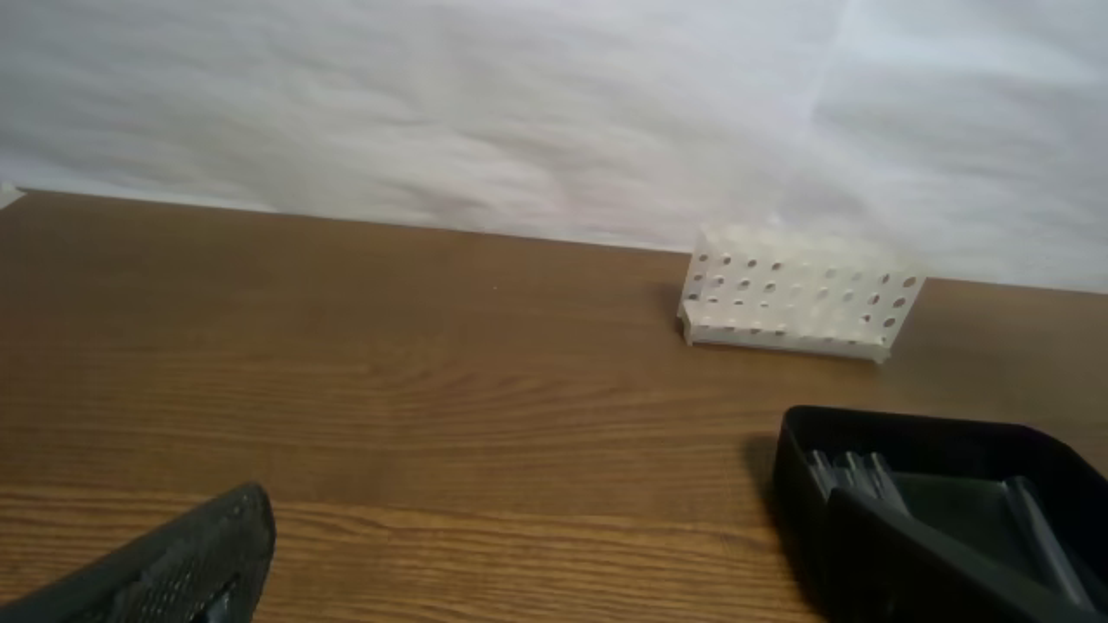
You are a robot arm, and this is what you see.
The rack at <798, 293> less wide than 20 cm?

yes

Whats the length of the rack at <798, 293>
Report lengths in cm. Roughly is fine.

roughly 19 cm

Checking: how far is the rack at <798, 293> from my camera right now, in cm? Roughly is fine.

roughly 46 cm

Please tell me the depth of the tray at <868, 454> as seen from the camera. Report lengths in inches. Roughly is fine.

roughly 14 in

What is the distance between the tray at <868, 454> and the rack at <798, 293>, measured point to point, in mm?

roughly 149 mm

